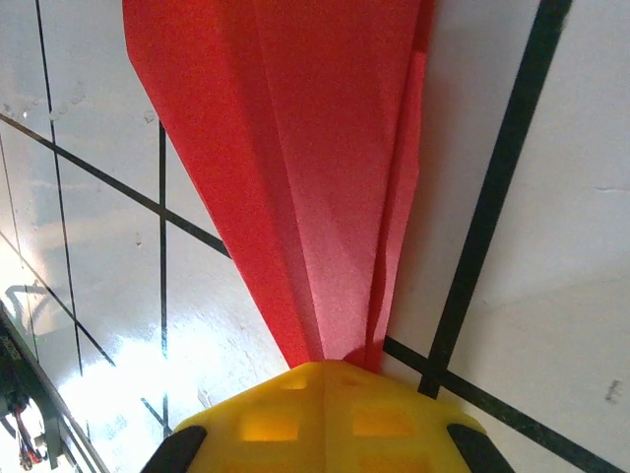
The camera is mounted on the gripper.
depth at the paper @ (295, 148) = 81 millimeters
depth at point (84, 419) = 261 millimeters
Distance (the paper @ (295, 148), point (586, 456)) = 74 millimeters
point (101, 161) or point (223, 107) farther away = Point (101, 161)
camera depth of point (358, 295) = 80 millimeters
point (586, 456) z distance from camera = 61 millimeters
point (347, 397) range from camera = 72 millimeters
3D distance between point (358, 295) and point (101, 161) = 128 millimeters
